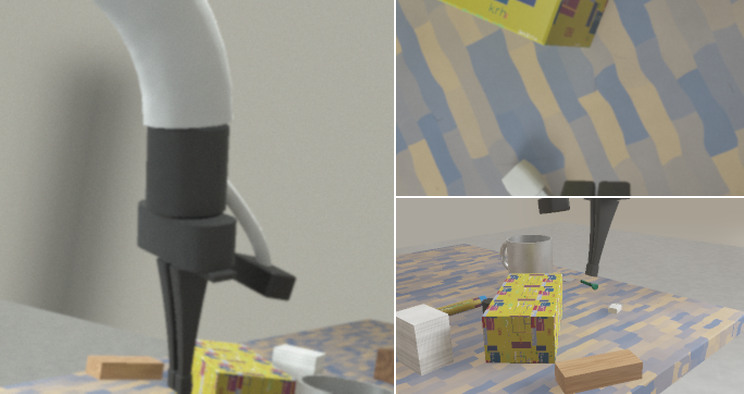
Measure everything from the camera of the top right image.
In this picture, how far from the camera is the plug located at x=531, y=188? Answer: 6.1 inches.
Tell me: point x=590, y=56 or point x=470, y=148, which is nearer the camera? Answer: Point x=590, y=56.
For my depth test, please say which of point x=567, y=54 and point x=671, y=4 is the farther object. Answer: Point x=567, y=54.
what is distance of point x=683, y=92 to the camera Answer: 5.2 inches.
How far away from the viewer does point x=622, y=95 sit? Answer: 5.6 inches.
What is the depth value of point x=715, y=43? Answer: 4.9 inches.
